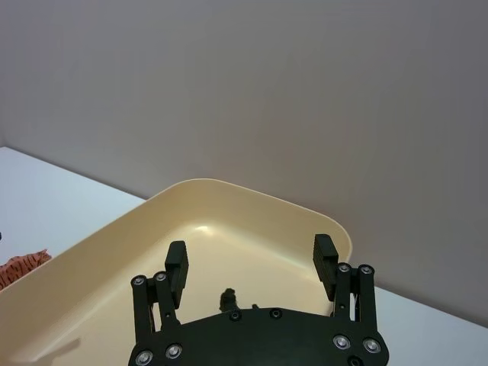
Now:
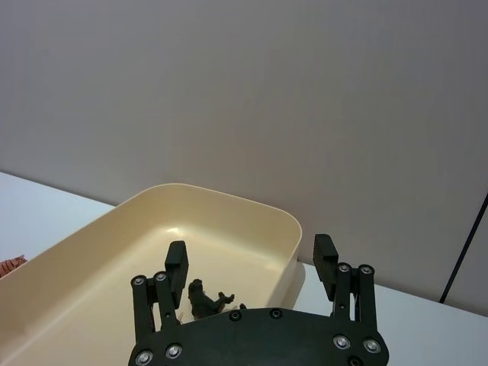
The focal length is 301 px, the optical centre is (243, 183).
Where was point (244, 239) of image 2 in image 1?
[279, 244]
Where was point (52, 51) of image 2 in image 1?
[82, 31]
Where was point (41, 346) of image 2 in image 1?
[62, 350]
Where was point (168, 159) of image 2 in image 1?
[200, 153]
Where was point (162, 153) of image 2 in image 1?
[194, 146]
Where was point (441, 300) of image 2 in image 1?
out of view
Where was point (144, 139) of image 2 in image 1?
[175, 130]
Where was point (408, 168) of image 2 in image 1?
out of view
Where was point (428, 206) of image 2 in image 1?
out of view
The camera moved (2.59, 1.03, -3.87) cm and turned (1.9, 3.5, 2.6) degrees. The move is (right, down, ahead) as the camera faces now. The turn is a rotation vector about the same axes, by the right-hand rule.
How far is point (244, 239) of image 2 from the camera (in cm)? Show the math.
In image 1: (279, 244)
Lens distortion: small
Corrected for the turn = (279, 244) rotated by (-1.9, -3.5, -2.6) degrees = (264, 253)
Shift in x = 264 − 244 = 20 px
Pixels from centre = 264 − 243 = 21 px
Depth = (focal length × move right − pixels from centre × move ahead) ÷ shift = (301 × 2.59 − 21 × (-3.87)) ÷ 20 = (779.59 − (-81.27)) ÷ 20 = 860.86 ÷ 20 = 43.0 cm
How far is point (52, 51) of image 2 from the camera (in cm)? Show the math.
In image 1: (82, 31)
Lens distortion: small
Corrected for the turn = (82, 31) rotated by (-1.9, -3.5, -2.6) degrees = (54, 46)
Shift in y = 46 − 51 = -5 px, too small to triangulate
Estimated depth ≈ 43.5 cm
